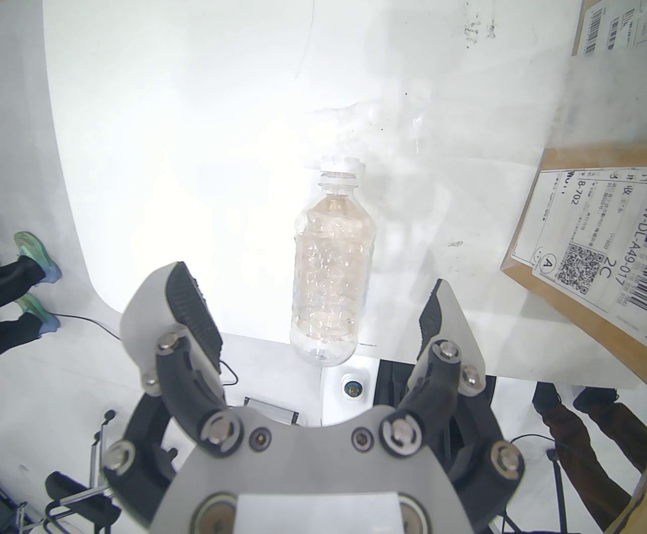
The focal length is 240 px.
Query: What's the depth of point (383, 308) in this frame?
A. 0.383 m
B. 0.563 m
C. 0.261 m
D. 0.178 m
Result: C. 0.261 m
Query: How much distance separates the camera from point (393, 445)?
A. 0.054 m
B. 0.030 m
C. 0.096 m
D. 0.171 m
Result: A. 0.054 m
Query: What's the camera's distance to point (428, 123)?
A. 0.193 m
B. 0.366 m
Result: A. 0.193 m
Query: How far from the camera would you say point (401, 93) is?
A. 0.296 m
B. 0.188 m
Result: B. 0.188 m
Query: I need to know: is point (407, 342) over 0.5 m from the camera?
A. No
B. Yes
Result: A. No
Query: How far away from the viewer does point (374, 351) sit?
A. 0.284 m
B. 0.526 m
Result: A. 0.284 m
